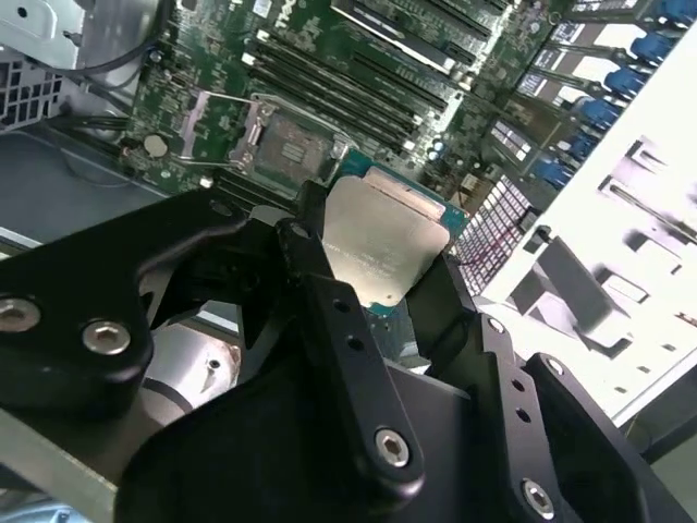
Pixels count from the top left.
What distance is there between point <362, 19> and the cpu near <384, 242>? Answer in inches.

Approximately 7.8 in.

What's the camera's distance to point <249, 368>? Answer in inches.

Approximately 4.0 in.

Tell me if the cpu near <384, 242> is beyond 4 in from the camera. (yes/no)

Yes.

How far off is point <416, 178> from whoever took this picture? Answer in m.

Approximately 0.402 m.

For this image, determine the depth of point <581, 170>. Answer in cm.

Approximately 24.0 cm.

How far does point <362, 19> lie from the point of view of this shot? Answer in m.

Approximately 0.278 m.

